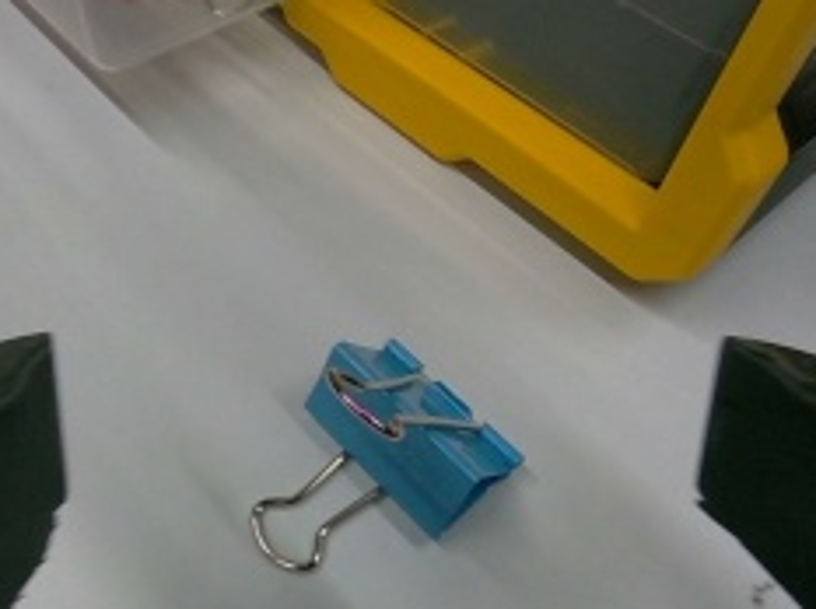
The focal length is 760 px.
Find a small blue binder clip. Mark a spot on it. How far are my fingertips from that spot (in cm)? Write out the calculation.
Where the fingertips would meet: pixel (377, 369), depth: about 11.2 cm
Small blue binder clip: pixel (397, 421), depth: about 15.7 cm
Ahead = object depth - fingertip depth = 15.7 - 11.2 = 4.5 cm
Right of the fingertips: about 0.8 cm
Down from the fingertips: about 1.3 cm
Total distance = sqrt(ahead^2 + right^2 + down^2) = sqrt(4.5^2 + 0.8^2 + 1.3^2) = 4.8 cm
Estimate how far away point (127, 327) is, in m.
0.189
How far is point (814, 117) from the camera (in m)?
0.166
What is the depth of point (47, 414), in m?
0.087
